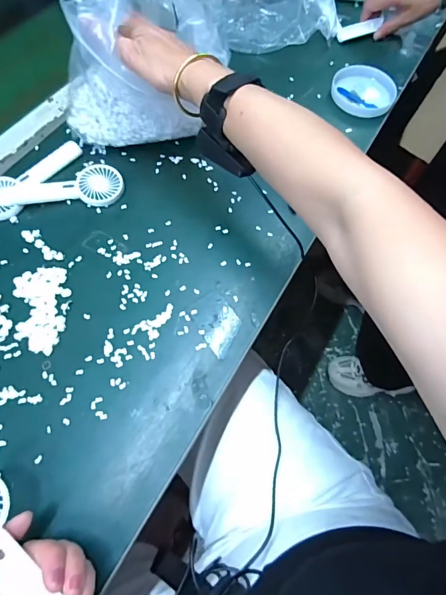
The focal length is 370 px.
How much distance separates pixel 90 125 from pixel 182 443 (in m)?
0.405

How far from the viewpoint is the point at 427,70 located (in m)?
0.685

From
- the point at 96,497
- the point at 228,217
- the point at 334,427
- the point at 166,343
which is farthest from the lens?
the point at 334,427

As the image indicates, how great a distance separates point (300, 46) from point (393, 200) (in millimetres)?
515

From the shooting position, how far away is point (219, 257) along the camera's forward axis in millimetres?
457

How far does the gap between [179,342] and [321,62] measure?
525mm

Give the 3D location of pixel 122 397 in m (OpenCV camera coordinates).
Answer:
(-0.101, 0.100, 0.406)

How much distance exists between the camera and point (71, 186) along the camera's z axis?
479mm

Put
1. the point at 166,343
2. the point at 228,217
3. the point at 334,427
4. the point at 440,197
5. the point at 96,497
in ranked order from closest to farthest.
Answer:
the point at 96,497 < the point at 166,343 < the point at 228,217 < the point at 440,197 < the point at 334,427

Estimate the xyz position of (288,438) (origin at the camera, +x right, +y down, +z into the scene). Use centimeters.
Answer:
(8.6, 17.7, 49.5)

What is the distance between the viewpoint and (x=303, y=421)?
0.517m

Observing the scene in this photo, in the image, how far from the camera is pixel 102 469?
0.384 m

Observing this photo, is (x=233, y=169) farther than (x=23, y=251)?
No

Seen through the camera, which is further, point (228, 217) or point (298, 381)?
point (298, 381)

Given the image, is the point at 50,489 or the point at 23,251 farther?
the point at 23,251

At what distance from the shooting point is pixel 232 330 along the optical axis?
1.394 feet

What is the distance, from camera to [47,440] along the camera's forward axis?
0.394 m

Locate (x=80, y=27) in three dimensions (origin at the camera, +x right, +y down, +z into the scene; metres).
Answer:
(-0.144, -0.274, 0.357)

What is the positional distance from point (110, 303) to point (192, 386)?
134 millimetres

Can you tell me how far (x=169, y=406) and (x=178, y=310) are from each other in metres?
0.102

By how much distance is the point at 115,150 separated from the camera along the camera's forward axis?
518 mm

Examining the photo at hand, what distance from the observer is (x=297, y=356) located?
1173mm

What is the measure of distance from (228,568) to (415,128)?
0.824 meters
